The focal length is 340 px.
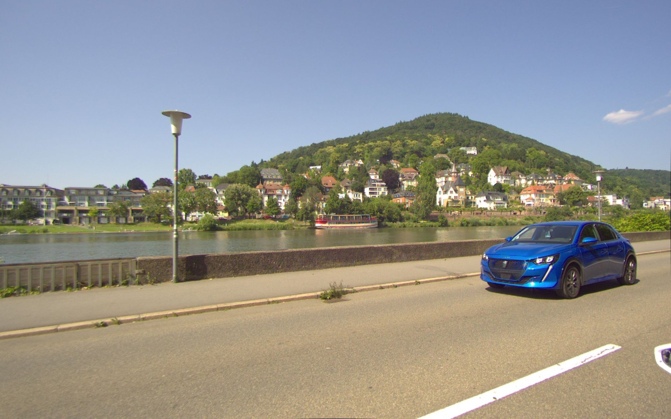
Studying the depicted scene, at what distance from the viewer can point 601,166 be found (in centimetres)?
1913

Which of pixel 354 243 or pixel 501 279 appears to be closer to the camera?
pixel 501 279

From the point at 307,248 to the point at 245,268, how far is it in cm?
185

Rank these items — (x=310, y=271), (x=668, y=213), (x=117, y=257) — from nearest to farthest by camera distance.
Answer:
(x=117, y=257)
(x=310, y=271)
(x=668, y=213)

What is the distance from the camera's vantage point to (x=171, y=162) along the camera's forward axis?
8152 mm

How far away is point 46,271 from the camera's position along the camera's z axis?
23.8 feet

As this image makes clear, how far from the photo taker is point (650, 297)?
5738 millimetres

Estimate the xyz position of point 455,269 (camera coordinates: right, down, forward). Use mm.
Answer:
(3166, 1485, 9261)

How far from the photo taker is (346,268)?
955 cm

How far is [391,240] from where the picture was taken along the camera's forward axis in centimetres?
1179

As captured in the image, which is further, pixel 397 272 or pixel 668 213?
pixel 668 213

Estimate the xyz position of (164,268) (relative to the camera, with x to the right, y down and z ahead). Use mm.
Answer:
(-4139, 1299, 8187)

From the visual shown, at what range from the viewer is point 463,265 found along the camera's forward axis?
10015mm

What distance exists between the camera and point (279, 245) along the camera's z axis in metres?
10.0

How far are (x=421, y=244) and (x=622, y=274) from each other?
18.9ft

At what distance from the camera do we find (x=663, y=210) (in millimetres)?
24968

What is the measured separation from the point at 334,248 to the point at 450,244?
516 centimetres

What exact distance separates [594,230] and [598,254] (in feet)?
1.69

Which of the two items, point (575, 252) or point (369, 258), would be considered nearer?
point (575, 252)

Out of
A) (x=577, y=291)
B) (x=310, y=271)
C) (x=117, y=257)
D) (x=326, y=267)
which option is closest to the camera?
(x=577, y=291)

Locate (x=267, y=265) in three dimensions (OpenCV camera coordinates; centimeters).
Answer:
(-195, 141, 950)

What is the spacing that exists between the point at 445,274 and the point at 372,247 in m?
2.92

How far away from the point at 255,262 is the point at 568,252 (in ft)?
24.0
